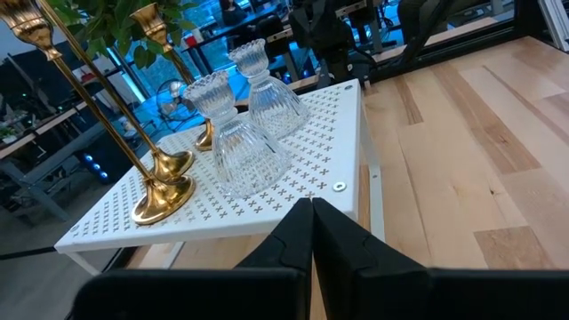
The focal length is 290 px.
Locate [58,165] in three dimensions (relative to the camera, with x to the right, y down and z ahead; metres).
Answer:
(-2.725, 0.037, 3.396)

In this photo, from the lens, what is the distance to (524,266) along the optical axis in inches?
9.81

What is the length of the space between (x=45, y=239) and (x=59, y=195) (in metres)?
0.965

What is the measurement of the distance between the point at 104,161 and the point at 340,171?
398.0 centimetres

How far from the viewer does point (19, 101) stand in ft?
10.957

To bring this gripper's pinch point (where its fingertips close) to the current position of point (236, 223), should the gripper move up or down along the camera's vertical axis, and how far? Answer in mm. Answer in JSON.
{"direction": "down", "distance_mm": 28}

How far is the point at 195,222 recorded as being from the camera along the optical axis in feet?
0.799

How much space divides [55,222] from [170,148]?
3.874 metres

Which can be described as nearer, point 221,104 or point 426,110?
point 221,104

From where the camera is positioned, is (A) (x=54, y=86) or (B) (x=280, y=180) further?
(A) (x=54, y=86)

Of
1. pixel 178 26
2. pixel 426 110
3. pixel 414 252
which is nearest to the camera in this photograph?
pixel 414 252

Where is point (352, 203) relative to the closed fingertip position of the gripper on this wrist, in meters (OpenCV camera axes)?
(0.033, 0.008, 0.081)

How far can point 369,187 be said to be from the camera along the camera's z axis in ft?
1.342

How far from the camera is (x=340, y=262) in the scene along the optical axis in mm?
68

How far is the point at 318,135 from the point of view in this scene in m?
0.287

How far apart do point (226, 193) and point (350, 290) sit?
8.36 inches

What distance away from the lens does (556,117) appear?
373 millimetres

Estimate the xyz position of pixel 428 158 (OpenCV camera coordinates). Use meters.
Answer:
(0.202, -0.006, 0.409)

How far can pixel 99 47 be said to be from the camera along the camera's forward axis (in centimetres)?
42.4

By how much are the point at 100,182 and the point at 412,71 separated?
13.530 ft

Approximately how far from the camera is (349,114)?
29.4cm

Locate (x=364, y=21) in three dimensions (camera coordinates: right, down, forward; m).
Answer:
(0.136, -0.245, 0.498)

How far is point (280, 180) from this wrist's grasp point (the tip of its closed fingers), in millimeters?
138

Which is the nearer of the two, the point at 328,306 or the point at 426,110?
the point at 328,306

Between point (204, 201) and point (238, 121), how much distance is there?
0.084 meters

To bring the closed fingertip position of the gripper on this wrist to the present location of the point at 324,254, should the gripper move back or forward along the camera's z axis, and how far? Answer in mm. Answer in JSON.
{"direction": "back", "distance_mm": 27}

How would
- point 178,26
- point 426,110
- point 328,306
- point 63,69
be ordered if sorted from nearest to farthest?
point 328,306 → point 63,69 → point 178,26 → point 426,110
